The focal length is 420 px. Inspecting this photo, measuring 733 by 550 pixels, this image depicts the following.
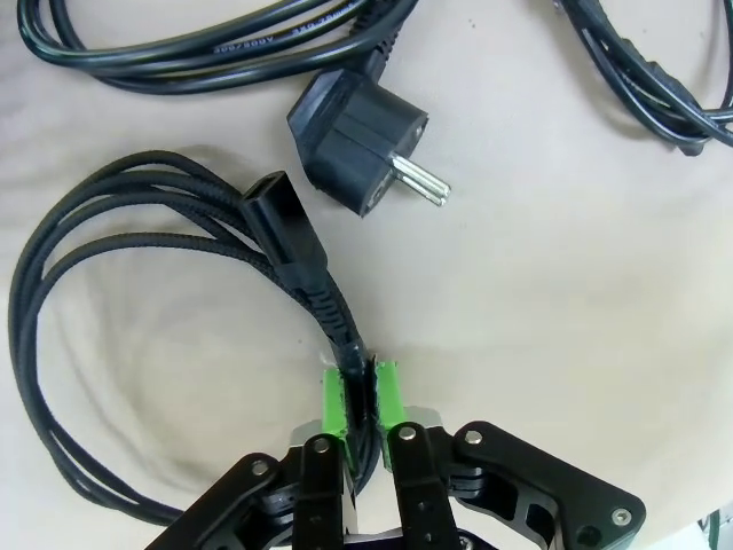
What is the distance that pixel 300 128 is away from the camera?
0.370ft

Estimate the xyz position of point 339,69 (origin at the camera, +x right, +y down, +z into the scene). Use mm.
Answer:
(-9, -62, 111)

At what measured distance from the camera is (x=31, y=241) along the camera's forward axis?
123 mm

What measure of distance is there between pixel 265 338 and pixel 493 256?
9.5 cm

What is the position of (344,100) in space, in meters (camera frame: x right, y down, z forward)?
(-0.007, -0.050, 0.107)

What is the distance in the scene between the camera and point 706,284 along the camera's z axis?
0.172m

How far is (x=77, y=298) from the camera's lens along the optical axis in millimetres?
147

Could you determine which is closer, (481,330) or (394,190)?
(394,190)

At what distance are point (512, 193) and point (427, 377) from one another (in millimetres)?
83

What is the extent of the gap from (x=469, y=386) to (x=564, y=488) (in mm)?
97

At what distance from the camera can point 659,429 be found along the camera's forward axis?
0.206 meters

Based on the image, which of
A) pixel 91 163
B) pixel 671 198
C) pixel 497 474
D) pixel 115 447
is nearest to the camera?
pixel 497 474

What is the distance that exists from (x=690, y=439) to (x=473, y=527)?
17.0cm

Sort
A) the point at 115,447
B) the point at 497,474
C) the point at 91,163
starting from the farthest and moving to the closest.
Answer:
the point at 115,447, the point at 91,163, the point at 497,474

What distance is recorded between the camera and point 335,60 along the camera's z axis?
108mm

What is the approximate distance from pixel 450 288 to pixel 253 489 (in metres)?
0.104

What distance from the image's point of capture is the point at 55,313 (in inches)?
5.83

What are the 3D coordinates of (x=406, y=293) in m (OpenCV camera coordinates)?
(0.014, 0.005, 0.159)

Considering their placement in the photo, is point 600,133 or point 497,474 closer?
point 497,474

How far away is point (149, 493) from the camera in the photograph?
18.9 centimetres

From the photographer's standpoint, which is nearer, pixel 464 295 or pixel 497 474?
pixel 497 474

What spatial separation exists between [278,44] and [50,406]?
0.203 metres

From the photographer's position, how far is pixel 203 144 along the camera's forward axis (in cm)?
13.3
